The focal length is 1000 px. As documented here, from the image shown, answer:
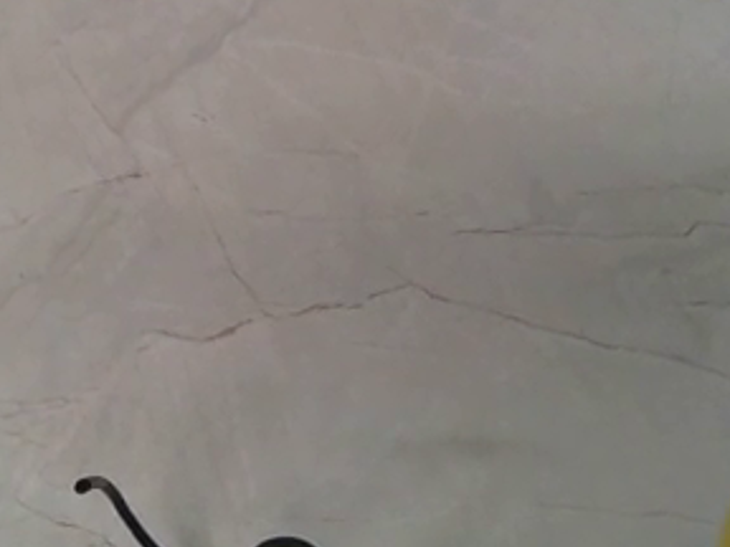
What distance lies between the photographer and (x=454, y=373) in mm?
227

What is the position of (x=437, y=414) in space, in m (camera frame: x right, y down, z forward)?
(0.015, 0.030, 0.225)

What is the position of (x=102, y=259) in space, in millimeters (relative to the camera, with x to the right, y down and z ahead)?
(-70, -3, 260)

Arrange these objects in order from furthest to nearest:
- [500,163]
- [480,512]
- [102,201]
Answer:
[102,201], [500,163], [480,512]

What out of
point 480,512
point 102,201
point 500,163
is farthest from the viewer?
point 102,201

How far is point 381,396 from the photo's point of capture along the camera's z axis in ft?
0.752

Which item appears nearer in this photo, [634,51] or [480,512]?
[480,512]

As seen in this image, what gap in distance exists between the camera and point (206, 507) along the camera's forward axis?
23.2 centimetres

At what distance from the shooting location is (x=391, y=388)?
22.9cm

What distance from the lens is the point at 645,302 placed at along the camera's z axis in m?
0.221

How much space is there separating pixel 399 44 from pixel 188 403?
105mm

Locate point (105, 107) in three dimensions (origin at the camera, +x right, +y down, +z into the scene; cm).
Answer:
(-7.4, -4.7, 27.5)

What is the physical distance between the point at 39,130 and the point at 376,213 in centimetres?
10.7

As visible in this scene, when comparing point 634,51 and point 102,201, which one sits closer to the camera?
point 634,51

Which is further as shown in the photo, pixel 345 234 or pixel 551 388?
pixel 345 234

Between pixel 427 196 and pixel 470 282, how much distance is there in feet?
0.078

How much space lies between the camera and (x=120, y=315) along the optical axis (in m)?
0.253

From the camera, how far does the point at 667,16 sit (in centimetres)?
23.9

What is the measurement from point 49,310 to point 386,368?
0.093m

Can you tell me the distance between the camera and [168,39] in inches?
10.88

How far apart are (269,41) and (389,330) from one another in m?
0.088

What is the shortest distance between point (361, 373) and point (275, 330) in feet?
0.078

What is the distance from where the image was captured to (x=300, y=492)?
8.94 inches
